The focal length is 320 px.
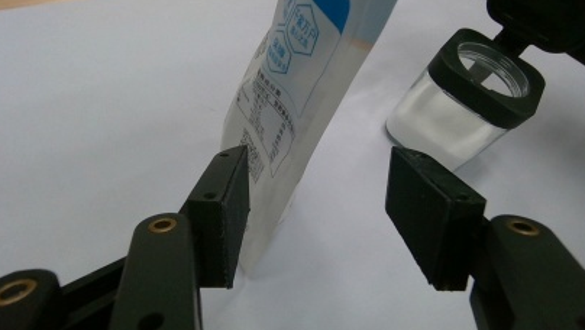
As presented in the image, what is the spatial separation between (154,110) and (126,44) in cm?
7.7

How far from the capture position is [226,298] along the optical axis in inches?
6.66

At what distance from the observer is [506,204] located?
0.267m

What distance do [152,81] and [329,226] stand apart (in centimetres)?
17.2

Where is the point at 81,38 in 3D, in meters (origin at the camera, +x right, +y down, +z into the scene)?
(-0.168, -0.101, 0.247)

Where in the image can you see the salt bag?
(300,86)

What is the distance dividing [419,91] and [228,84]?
0.150m

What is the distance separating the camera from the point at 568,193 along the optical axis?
29.7cm

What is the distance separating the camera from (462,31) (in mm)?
240

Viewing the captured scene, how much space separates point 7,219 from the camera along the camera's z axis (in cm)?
16.2

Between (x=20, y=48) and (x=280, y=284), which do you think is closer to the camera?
(x=280, y=284)

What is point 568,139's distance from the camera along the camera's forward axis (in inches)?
13.72

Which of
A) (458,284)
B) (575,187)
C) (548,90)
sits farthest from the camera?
(548,90)

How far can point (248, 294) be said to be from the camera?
0.569 feet

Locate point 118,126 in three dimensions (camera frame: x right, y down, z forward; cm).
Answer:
(-11.8, -2.6, 21.1)

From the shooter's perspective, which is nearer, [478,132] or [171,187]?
[171,187]

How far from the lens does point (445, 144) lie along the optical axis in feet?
0.787

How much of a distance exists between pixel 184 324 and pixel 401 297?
182 millimetres
